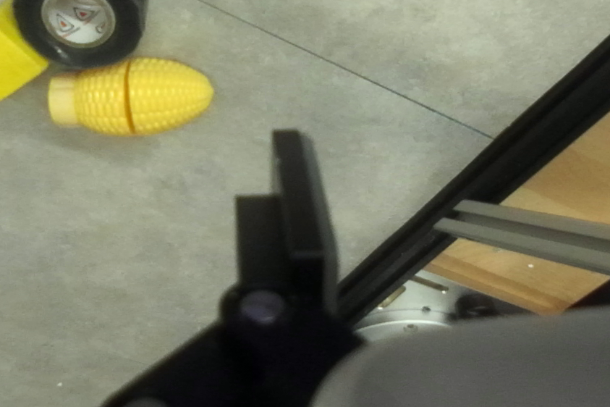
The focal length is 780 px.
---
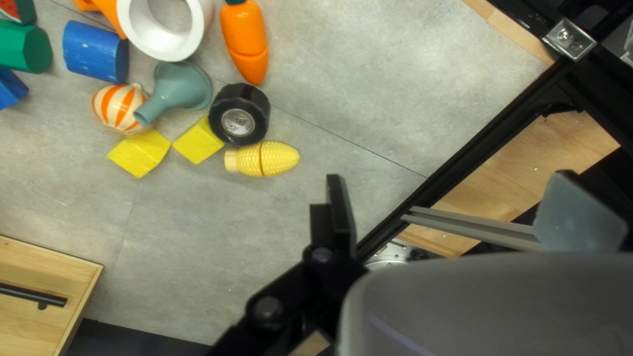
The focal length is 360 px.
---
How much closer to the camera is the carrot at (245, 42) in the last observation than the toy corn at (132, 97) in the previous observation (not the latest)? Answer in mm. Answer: 82
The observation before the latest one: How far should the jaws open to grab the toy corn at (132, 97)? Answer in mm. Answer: 36
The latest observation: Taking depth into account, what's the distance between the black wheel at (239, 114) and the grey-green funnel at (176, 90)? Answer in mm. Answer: 59
